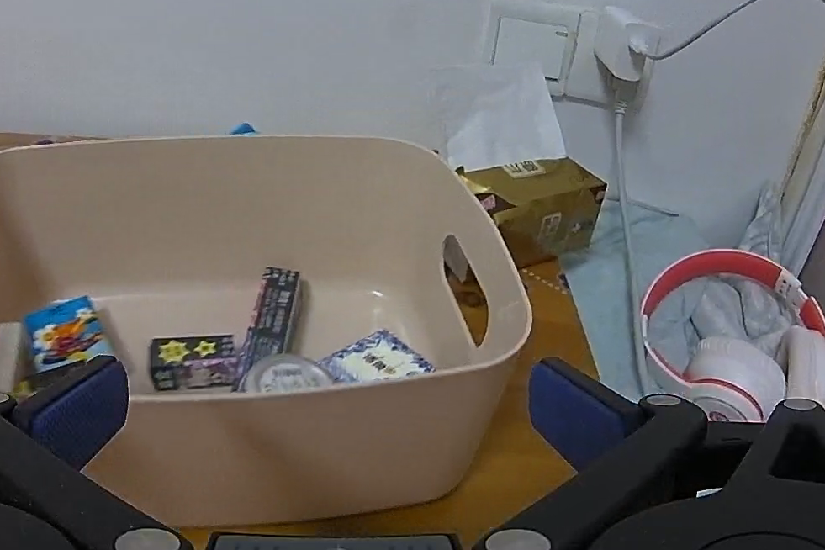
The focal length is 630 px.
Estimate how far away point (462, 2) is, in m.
0.54
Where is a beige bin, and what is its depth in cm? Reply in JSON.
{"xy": [166, 230], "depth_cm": 39.6}
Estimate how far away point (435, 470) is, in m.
0.27
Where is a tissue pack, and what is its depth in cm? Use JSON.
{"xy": [541, 204], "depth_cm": 44.5}
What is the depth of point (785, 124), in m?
0.55
